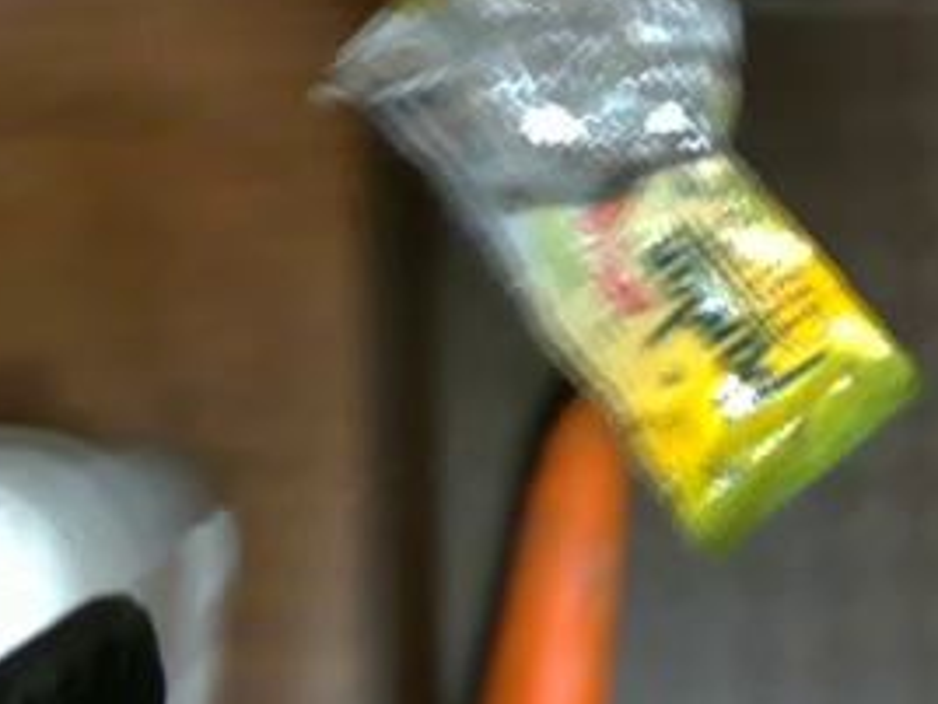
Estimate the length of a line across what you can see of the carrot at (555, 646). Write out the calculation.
Physical size ≈ 2.2 cm
Edges: (498, 633), (611, 660)
Size in the image = √((611 - 498)² + (660 - 633)²) = 116 px
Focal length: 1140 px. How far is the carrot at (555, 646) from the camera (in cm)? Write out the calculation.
Depth = focal length × physical size / size in the image = 1140 × 2.2 / 116 = 21.6 cm
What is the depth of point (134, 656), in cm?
9.1
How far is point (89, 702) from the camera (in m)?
0.08
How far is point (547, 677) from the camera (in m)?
0.21
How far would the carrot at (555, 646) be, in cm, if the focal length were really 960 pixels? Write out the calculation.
Depth = focal length × physical size / size in the image = 960 × 2.2 / 116 = 18.2 cm
